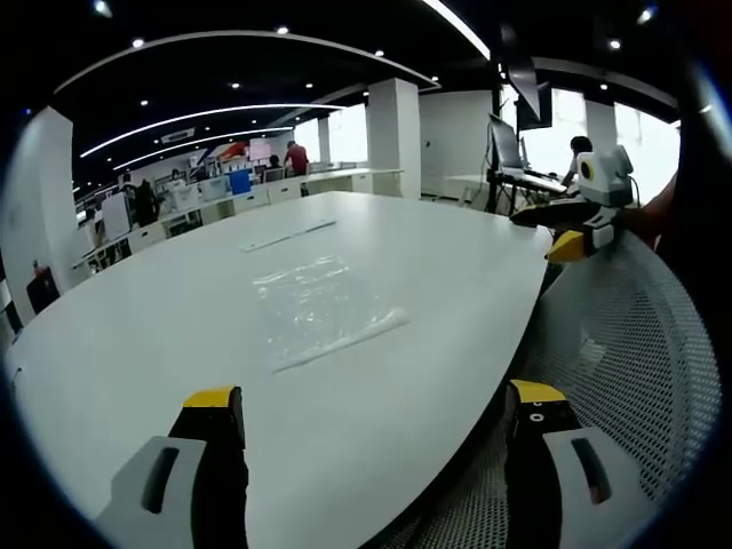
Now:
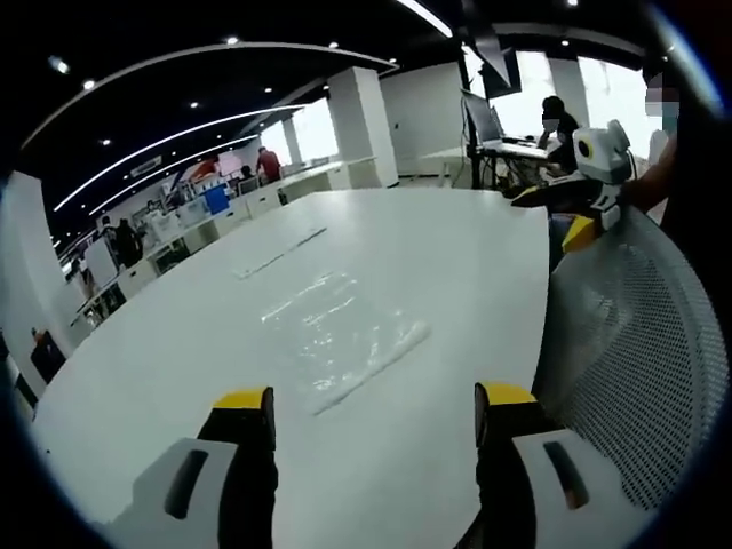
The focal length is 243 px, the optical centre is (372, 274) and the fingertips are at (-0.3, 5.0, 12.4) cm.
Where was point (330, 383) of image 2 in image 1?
[299, 349]
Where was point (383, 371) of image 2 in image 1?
[354, 345]
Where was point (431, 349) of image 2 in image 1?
[404, 335]
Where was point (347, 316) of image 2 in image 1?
[332, 295]
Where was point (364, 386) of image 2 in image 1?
[330, 356]
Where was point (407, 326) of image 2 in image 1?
[384, 312]
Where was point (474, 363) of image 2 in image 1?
[443, 355]
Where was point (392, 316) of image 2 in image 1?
[374, 300]
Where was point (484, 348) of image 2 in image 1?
[457, 344]
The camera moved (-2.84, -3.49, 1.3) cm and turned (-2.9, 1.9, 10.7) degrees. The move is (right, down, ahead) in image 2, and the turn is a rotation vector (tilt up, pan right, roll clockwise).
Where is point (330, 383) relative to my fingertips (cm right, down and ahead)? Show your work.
In image 1: (299, 349)
Lens distortion: too large to triangulate
Depth ≈ 24.7 cm
Right of the camera ≈ -4.7 cm
Down from the camera ≈ 12.1 cm
Offset = (right, down, depth) − fingertips = (-4.7, 12.1, 24.7) − (-0.3, 5.0, 12.4) = (-4.4, 7.1, 12.3) cm
Between the fingers? no
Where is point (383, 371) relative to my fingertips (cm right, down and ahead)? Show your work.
In image 1: (354, 345)
Lens distortion: small
With the camera's turn undone = (354, 345) rotated by (2.9, -1.9, -10.7) degrees = (358, 335)
Disparity in y = 335 − 371 = -36 px
Pixels from centre = 335 − 274 = 61 px
Depth = (focal length × move down − pixels from centre × move ahead) ÷ disparity = (243 × (-3.49) − 61 × 1.3) ÷ (-36) = (-848.07 − 79.3) ÷ (-36) = -927.37 ÷ (-36) = 25.8 cm
Right of the camera ≈ 1.3 cm
Down from the camera ≈ 10.9 cm
Offset = (right, down, depth) − fingertips = (1.3, 10.9, 25.8) − (-0.3, 5.0, 12.4) = (1.6, 5.9, 13.4) cm
Between the fingers? no
